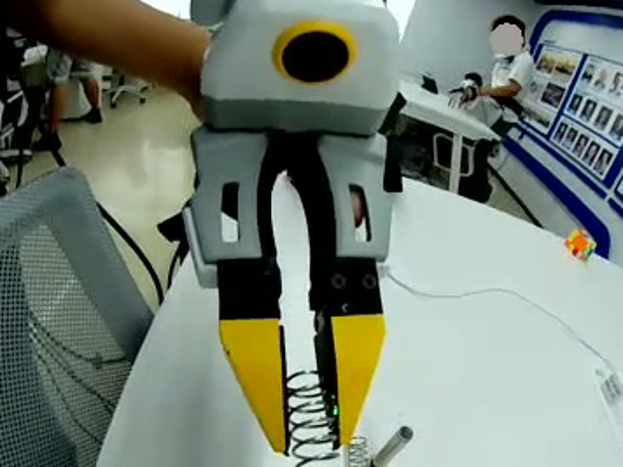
Prompt: Can you estimate how far pixel [350, 6] is from pixel [581, 88]? I need it in mm. Number only.
Response: 3819

Prompt: Out of pixel [238, 130] and pixel [350, 6], which one is the farther away?
Response: pixel [238, 130]

Prompt: which one closer to camera, pixel [581, 88] or pixel [259, 116]?
Response: pixel [259, 116]

Prompt: the depth at pixel [147, 167]? I need it in mm. Number only.
Response: 2341

Prompt: Tell me how far into the scene pixel [279, 284] sits, measured from the camera. I need it in mm. Number only.
Response: 131

Prompt: Can you tell how far pixel [111, 259] is from the camera? I need it in mm. Number only.
Response: 284

Prompt: Find the distance between pixel [279, 284] and pixel [238, 130]. I need it in mm. Number only.
Response: 69

Prompt: What distance separates pixel [147, 167] from pixel [259, 116]? I need it in mm. Number only.
Response: 2492

